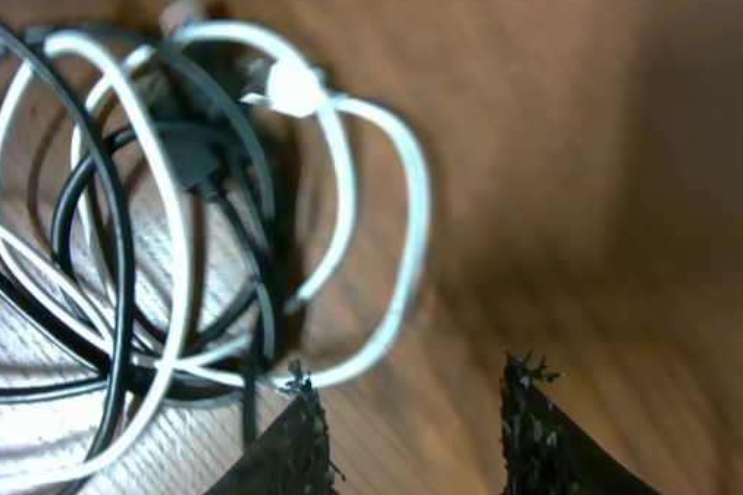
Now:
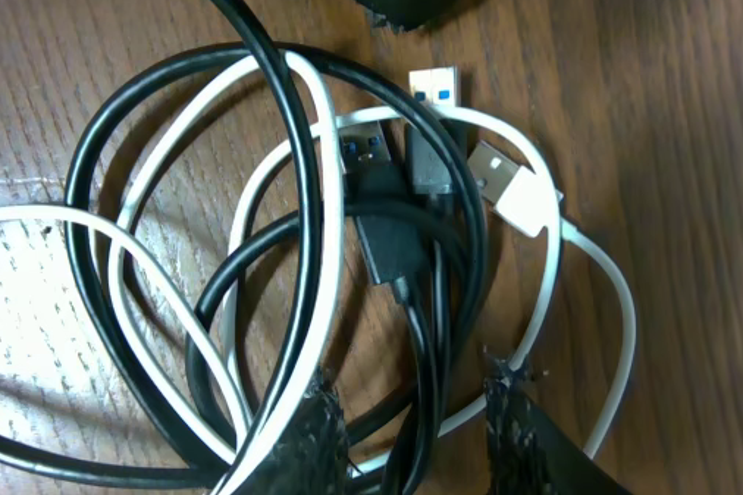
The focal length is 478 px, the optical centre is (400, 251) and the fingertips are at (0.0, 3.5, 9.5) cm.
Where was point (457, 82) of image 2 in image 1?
[199, 5]
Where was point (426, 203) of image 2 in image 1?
[205, 118]
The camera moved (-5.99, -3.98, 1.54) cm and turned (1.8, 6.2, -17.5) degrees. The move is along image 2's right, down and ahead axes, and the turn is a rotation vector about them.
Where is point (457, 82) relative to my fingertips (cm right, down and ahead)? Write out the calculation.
Same point in image 1: (199, 5)
Lens distortion: small
Corrected for the turn = (199, 5) rotated by (-1.8, -6.2, 17.5) degrees = (225, -45)
Disparity in x = 225 - 457 = -232 px
Pixels from centre = 225 - 400 = -175 px
Depth = (focal length * move right - pixels from centre * move ahead) / disparity = (478 * (-5.99) - (-175) * 1.54) / (-232) = (-2863.22 - (-269.5)) / (-232) = -2593.72 / (-232) = 11.2 cm
Right of the camera = (x - centre x) * depth / focal length = (457 - 400) * 11.2 / 478 = 1.3 cm
Down from the camera = (y - centre y) * depth / focal length = (82 - 251) * 11.2 / 478 = -4.0 cm
Offset = (right, down, depth) - fingertips = (1.3, -4.0, 11.2) - (0.0, 3.5, 9.5) = (1.3, -7.5, 1.7) cm
Would the fingertips close on that exact spot? no
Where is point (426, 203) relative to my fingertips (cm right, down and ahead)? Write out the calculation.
Same point in image 1: (205, 118)
Lens distortion: small
Corrected for the turn = (205, 118) rotated by (-1.8, -6.2, 17.5) degrees = (195, 66)
Disparity in x = 195 - 426 = -231 px
Pixels from centre = 195 - 400 = -205 px
Depth = (focal length * move right - pixels from centre * move ahead) / disparity = (478 * (-5.99) - (-205) * 1.54) / (-231) = (-2863.22 - (-315.7)) / (-231) = -2547.52 / (-231) = 11.0 cm
Right of the camera = (x - centre x) * depth / focal length = (426 - 400) * 11.0 / 478 = 0.6 cm
Down from the camera = (y - centre y) * depth / focal length = (203 - 251) * 11.0 / 478 = -1.1 cm
Offset = (right, down, depth) - fingertips = (0.6, -1.1, 11.0) - (0.0, 3.5, 9.5) = (0.6, -4.6, 1.5) cm
Would the fingertips close on that exact spot? no
